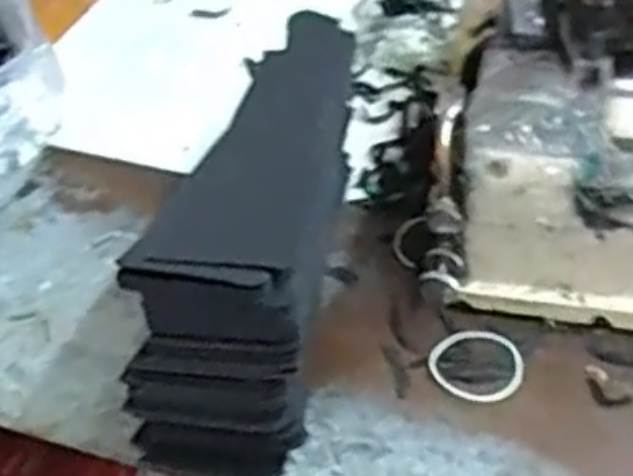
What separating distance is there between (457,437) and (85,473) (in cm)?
54.5

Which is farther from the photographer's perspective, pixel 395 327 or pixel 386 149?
pixel 386 149

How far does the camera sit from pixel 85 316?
67.5 centimetres

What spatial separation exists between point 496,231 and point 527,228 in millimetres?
23

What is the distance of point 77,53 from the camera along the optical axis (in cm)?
98.5

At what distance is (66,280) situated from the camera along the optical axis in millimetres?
706

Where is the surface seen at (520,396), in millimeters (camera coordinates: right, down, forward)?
(121, 94, 599)

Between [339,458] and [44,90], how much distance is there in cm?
37.2

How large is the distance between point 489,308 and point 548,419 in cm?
8.8

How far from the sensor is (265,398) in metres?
0.534

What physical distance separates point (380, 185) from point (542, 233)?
190mm

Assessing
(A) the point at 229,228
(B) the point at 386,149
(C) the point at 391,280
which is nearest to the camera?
(A) the point at 229,228

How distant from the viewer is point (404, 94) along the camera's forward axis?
2.804ft

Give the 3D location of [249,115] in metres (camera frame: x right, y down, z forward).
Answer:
(-0.043, -0.079, 0.647)

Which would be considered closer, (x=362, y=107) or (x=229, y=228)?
(x=229, y=228)

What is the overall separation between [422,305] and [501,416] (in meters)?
0.096

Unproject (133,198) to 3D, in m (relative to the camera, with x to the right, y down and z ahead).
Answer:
(-0.139, -0.030, 0.769)

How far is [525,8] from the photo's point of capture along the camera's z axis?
67.0cm

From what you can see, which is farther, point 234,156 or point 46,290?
point 46,290

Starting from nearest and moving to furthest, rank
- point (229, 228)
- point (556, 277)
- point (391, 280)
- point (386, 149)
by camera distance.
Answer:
1. point (229, 228)
2. point (556, 277)
3. point (391, 280)
4. point (386, 149)

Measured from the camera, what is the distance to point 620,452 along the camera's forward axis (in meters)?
0.562

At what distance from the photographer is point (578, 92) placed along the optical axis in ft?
1.944

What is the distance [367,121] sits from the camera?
2.719 feet
